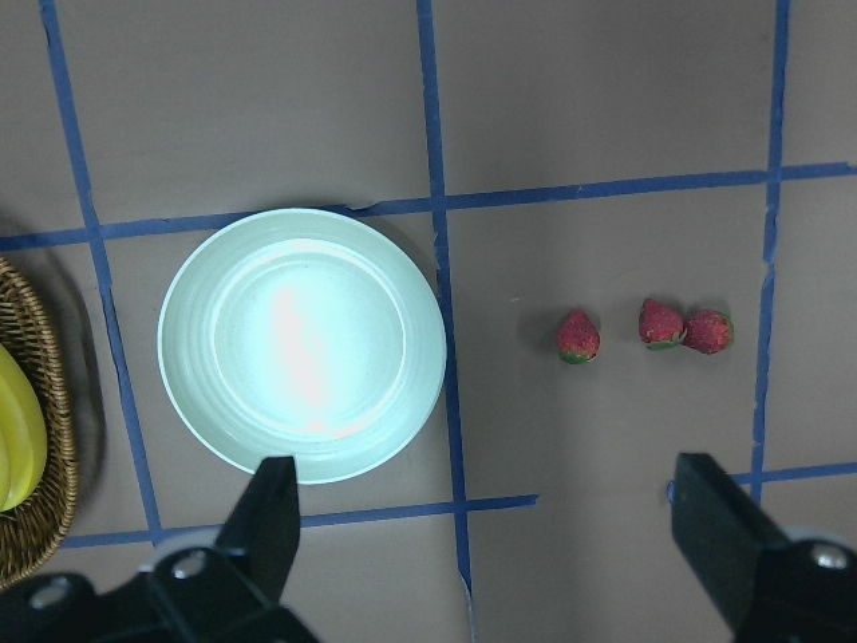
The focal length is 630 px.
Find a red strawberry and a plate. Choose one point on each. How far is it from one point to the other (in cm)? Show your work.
Red strawberry: at (579, 340), depth ≈ 43.6 cm
Plate: at (301, 340), depth ≈ 44.9 cm
Gap across the image ≈ 19.6 cm
Depth gap = 44.9 - 43.6 = 1.3 cm
Straight-line distance = √(gap across the image² + depth gap²) = √(19.6² + 1.3²) = 19.6 cm
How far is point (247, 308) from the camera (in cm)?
44.0
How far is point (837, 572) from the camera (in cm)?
9.5
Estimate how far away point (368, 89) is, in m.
0.414
